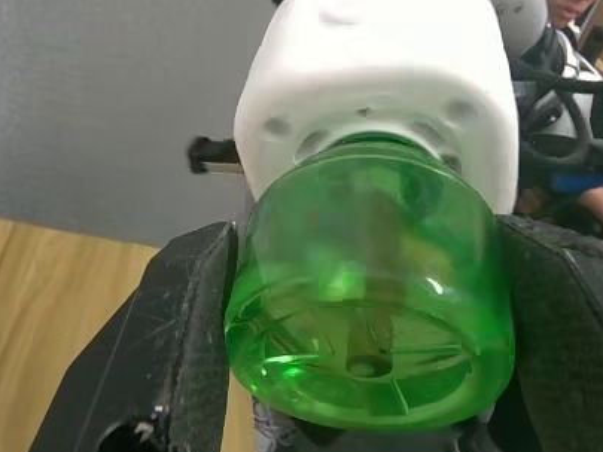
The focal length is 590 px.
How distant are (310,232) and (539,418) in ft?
0.132

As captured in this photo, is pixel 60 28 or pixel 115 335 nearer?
pixel 115 335

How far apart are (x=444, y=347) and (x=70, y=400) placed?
49 millimetres

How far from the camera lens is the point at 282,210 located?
9.2 centimetres

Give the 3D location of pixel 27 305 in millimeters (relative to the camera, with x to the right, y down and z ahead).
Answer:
(-204, 59, 444)

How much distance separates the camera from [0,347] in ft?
1.333

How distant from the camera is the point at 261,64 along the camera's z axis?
0.110 metres

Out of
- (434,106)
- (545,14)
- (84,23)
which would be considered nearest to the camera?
(434,106)

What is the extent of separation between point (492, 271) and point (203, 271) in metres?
0.042

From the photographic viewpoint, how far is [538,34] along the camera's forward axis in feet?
0.775

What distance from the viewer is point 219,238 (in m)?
0.090

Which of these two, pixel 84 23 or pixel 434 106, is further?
pixel 84 23

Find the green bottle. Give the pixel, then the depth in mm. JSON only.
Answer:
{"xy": [364, 293], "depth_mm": 77}

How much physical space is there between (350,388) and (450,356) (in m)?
0.018

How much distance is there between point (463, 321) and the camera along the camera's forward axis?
0.259 ft

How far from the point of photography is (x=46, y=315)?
1.449ft

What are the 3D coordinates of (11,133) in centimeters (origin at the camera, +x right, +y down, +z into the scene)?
(-34.5, -11.1, 69.5)

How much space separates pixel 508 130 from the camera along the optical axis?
10.4 centimetres
